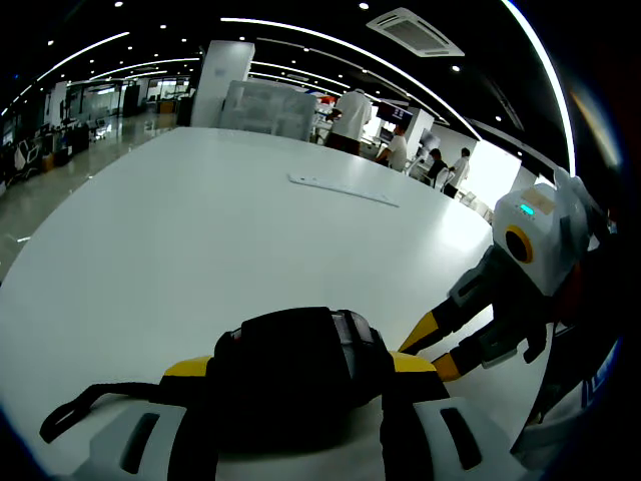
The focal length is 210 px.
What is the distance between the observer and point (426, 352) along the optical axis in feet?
0.584

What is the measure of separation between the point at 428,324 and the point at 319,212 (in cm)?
24.0

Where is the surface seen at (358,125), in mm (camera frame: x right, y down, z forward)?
(723, -1894, 2628)

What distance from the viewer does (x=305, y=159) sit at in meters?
0.612

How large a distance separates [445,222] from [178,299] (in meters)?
0.732

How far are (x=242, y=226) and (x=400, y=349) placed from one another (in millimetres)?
221

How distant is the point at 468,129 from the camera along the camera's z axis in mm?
4145

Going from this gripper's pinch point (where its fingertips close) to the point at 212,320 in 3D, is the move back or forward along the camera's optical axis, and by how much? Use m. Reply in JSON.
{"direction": "forward", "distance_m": 0.033}

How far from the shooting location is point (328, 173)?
551 millimetres

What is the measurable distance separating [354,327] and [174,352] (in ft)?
0.408

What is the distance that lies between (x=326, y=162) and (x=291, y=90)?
0.590 meters

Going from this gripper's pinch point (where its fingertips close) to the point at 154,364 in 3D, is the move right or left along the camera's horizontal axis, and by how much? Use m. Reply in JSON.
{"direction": "left", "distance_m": 0.109}

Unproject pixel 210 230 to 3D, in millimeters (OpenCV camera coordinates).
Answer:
(-114, -28, 228)

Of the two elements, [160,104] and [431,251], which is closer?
[431,251]

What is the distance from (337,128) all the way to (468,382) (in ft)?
10.615

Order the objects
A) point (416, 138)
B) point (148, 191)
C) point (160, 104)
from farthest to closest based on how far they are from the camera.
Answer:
point (416, 138), point (160, 104), point (148, 191)

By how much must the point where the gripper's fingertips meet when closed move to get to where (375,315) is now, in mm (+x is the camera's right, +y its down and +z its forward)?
(64, 2, 86)

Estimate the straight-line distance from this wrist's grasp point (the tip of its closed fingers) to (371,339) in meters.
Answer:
0.047

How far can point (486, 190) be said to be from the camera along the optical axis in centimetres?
403.1

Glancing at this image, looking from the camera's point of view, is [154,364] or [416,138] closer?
[154,364]

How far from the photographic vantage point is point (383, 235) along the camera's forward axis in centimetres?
34.8

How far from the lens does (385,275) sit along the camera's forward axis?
0.856 ft

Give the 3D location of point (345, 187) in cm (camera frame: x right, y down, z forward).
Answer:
(8.8, -16.3, 49.0)

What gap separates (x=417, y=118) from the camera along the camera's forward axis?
4.630 m

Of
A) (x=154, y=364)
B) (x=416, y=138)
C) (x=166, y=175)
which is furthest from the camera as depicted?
(x=416, y=138)

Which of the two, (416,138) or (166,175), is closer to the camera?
(166,175)

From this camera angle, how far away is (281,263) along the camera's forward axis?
0.731 ft
